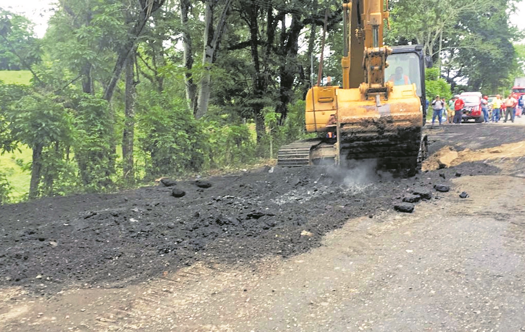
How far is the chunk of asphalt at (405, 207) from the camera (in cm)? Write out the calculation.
Opposite edges: (393, 206), (414, 208)
Physical size ≈ 28.8 cm
Size in pixels = √((414 − 393)² + (208 − 206)²) = 21 px
Focal length ≈ 430 px
Depth = focal length × physical size ÷ size in pixels = 430 × 28.8 ÷ 21 = 589.7 cm
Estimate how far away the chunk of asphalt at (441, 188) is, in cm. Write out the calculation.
Opposite edges: (433, 186), (449, 189)
Physical size ≈ 26.8 cm
Size in pixels = √((449 − 433)² + (189 − 186)²) = 16 px
Depth = focal length × physical size ÷ size in pixels = 430 × 26.8 ÷ 16 = 720.2 cm
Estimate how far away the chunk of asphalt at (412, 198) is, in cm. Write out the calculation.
Opposite edges: (402, 198), (421, 198)
Physical size ≈ 27.7 cm
Size in pixels = 421 − 402 = 19 px
Depth = focal length × physical size ÷ size in pixels = 430 × 27.7 ÷ 19 = 626.9 cm
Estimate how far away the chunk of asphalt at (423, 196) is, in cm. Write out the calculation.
Opposite edges: (412, 193), (431, 194)
Physical size ≈ 29.6 cm
Size in pixels = √((431 − 412)² + (194 − 193)²) = 19 px
Depth = focal length × physical size ÷ size in pixels = 430 × 29.6 ÷ 19 = 669.9 cm
